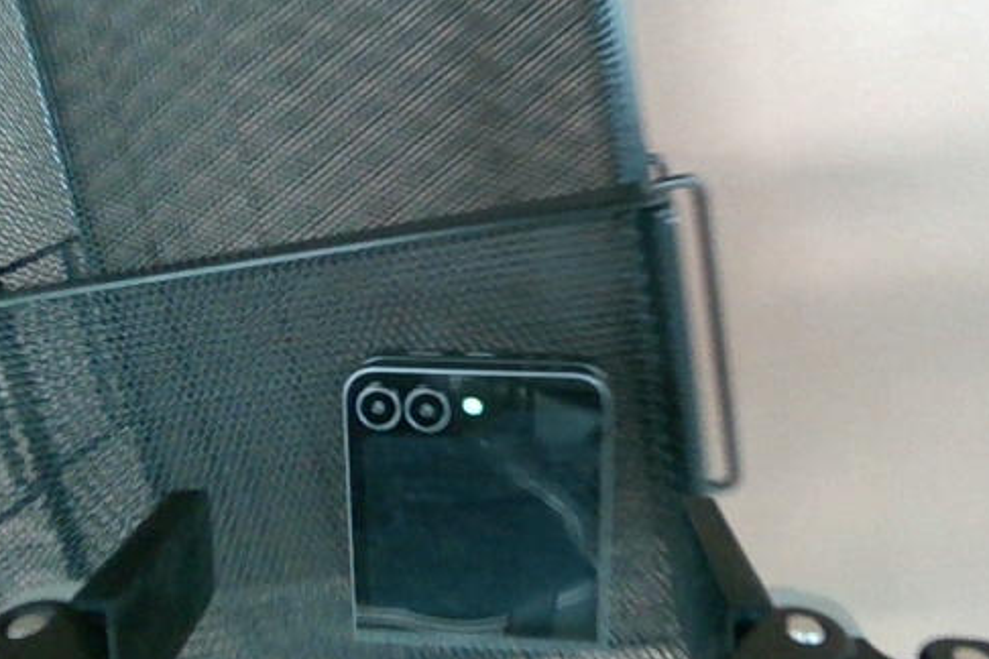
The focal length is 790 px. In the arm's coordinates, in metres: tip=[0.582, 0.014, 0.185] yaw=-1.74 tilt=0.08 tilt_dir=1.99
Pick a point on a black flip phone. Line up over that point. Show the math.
Black flip phone: at (479, 501)
Going straight down, the gripper lands at: (471, 422)
Offset right in the picture: about 0.002 m
Offset up in the picture: about -0.023 m
Picture right, in the arm's axes = (cos(yaw), sin(yaw)) = (cos(-1.74), sin(-1.74)) = (-0.168, -0.986)
Picture up, in the arm's axes = (-sin(yaw), cos(yaw)) = (0.986, -0.168)
Move = offset right * picture right + offset up * picture up = 0.002 * (-0.168, -0.986) + (-0.023) * (0.986, -0.168) = (-0.023, 0.002) m
New position = tip + move = (0.582, 0.014) + (-0.023, 0.002) = (0.559, 0.016) m
Distance to move = sqrt((-0.023)^2 + 0.002^2) = 0.023 m
Lined up already (within 0.02 m)? 0.023 >= 0.02, so no
